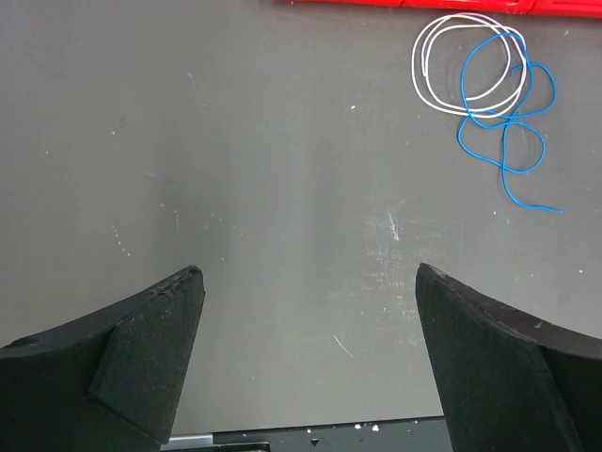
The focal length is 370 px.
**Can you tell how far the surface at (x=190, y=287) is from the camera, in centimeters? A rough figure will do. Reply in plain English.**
The surface at (x=190, y=287) appears at a camera distance of 13 centimeters.

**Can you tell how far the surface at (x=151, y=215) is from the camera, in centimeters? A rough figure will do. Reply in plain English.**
The surface at (x=151, y=215) appears at a camera distance of 31 centimeters.

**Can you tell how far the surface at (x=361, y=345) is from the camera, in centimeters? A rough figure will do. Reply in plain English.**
The surface at (x=361, y=345) appears at a camera distance of 33 centimeters.

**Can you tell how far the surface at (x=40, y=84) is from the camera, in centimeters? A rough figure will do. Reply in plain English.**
The surface at (x=40, y=84) appears at a camera distance of 29 centimeters.

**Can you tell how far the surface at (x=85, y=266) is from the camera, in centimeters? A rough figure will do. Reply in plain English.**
The surface at (x=85, y=266) appears at a camera distance of 30 centimeters.

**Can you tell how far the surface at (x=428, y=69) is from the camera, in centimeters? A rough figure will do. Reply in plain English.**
The surface at (x=428, y=69) appears at a camera distance of 34 centimeters.

